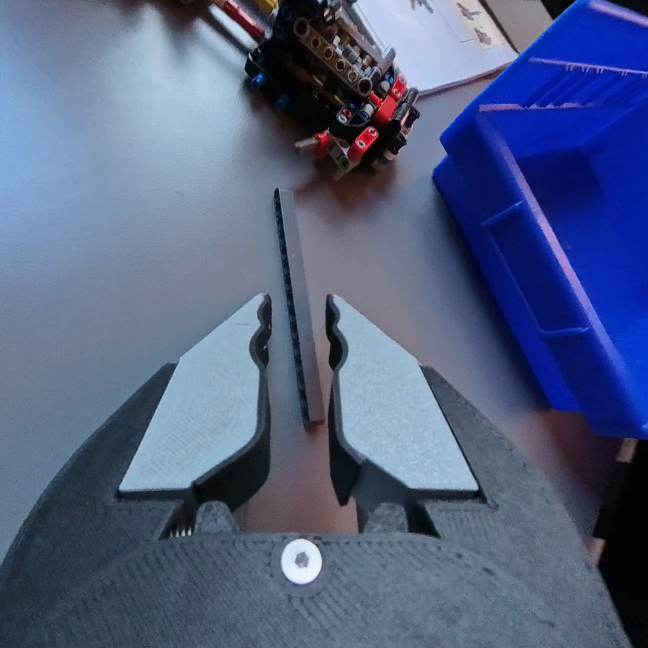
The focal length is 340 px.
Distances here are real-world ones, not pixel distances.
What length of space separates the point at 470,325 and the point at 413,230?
7.1cm

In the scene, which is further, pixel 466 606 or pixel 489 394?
pixel 489 394

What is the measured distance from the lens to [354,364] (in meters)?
0.096

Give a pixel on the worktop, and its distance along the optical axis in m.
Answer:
(73, 233), 0.125 m

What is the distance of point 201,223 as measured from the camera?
0.501 ft

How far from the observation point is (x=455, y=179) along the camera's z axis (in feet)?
0.763

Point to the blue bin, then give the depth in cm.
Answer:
[593,233], 34.5 cm

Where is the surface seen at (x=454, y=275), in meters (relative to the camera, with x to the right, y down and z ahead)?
(0.085, -0.032, 0.231)

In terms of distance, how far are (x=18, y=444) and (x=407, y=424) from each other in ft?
0.395

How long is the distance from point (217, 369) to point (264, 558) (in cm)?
5.2

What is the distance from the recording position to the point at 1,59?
129 millimetres

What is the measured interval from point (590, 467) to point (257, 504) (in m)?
0.237

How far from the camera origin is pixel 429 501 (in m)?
0.063

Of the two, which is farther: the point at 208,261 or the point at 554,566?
the point at 208,261

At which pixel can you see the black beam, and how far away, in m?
(296, 303), 0.162 m

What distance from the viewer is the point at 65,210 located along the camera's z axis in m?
0.126

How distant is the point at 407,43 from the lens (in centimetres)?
27.7

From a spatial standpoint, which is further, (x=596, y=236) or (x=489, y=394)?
(x=596, y=236)

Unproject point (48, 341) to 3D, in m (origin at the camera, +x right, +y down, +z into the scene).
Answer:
(-0.098, 0.006, 0.112)

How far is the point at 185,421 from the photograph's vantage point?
7.4cm
